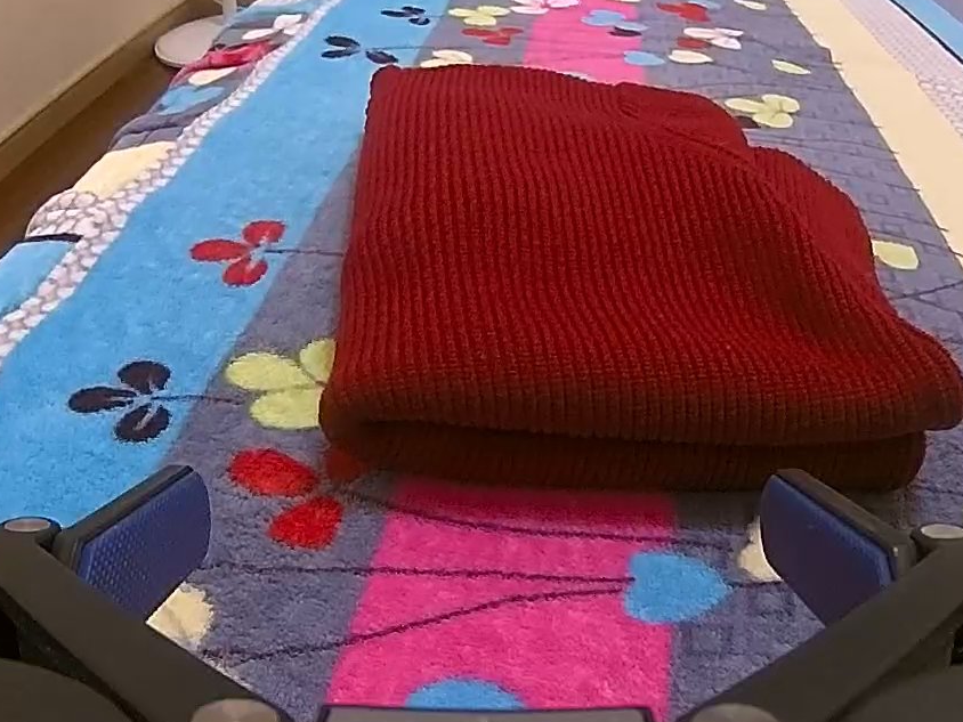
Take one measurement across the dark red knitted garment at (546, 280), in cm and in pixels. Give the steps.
Real size ≈ 24.8 cm
Edges: (344, 258), (907, 320)
Apparent size = √((907 - 344)² + (320 - 258)²) = 566 px
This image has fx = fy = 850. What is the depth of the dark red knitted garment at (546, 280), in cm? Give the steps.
Distance = focal length × real size / apparent size = 850 × 24.8 / 566 = 37.2 cm
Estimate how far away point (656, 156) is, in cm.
40.7
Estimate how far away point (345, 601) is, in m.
0.287
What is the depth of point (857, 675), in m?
0.065
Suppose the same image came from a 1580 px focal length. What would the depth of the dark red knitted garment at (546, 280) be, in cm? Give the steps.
Distance = focal length × real size / apparent size = 1580 × 24.8 / 566 = 69.2 cm
